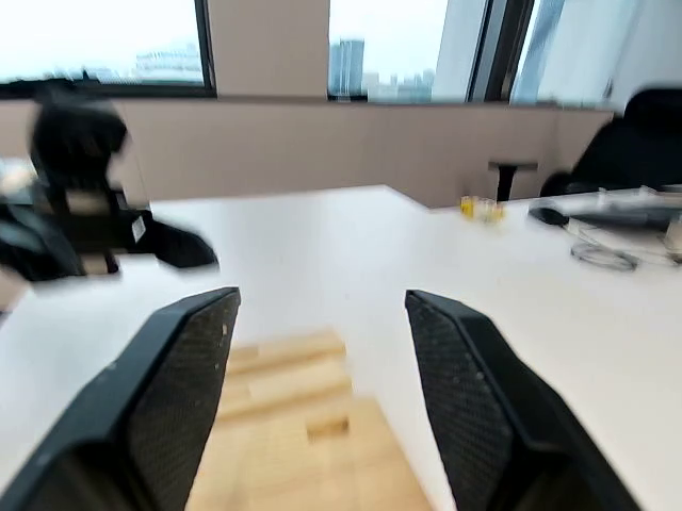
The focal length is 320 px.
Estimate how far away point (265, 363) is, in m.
0.322
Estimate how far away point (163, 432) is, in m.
0.062
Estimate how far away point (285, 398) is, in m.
0.289
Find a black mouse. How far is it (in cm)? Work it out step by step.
Position in the image: (548, 215)
Edges: (533, 208), (565, 224)
Span in the image = sqrt((565 - 533)^2 + (224 - 208)^2) = 36 px
Physical span ≈ 7.7 cm
Depth = focal length * physical span / span in the image = 320 * 7.7 / 36 = 68.4 cm
